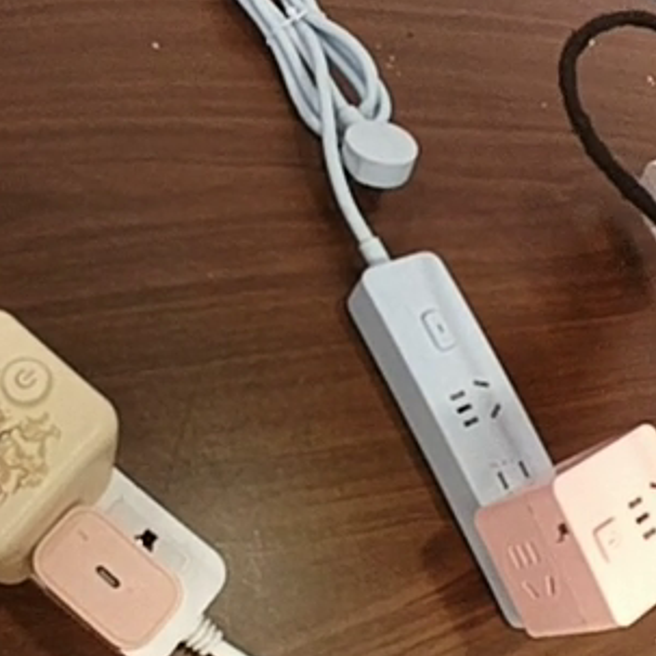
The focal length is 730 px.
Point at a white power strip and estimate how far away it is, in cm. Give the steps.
Position in the image: (418, 328)
Edge pixels: (426, 457), (522, 408)
Size in the image = √((522 − 426)² + (457 − 408)²) = 108 px
True size ≈ 4.9 cm
Distance = focal length × true size / size in the image = 730 × 4.9 / 108 = 33.1 cm
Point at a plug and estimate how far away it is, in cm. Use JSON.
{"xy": [587, 548], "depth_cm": 23.4}
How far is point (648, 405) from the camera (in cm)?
37.8
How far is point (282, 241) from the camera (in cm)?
33.9
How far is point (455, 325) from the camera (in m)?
0.32
